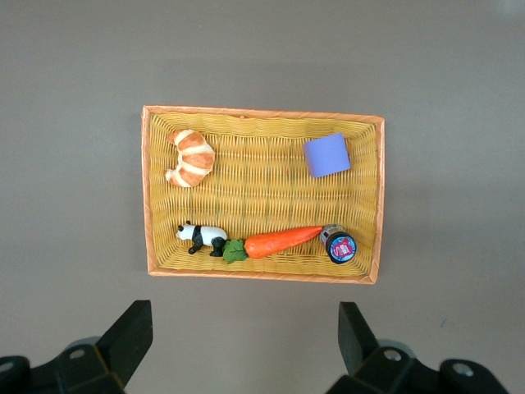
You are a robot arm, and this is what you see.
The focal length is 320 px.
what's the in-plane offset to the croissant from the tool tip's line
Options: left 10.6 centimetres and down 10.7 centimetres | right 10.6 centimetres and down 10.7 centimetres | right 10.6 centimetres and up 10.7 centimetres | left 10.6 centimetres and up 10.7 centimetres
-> left 10.6 centimetres and up 10.7 centimetres
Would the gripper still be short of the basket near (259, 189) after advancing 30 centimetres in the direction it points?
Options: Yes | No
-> Yes
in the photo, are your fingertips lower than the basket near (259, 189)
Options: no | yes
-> yes
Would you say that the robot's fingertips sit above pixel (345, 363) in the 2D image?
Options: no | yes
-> yes
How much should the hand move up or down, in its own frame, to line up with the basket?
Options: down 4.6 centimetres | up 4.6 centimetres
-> up 4.6 centimetres
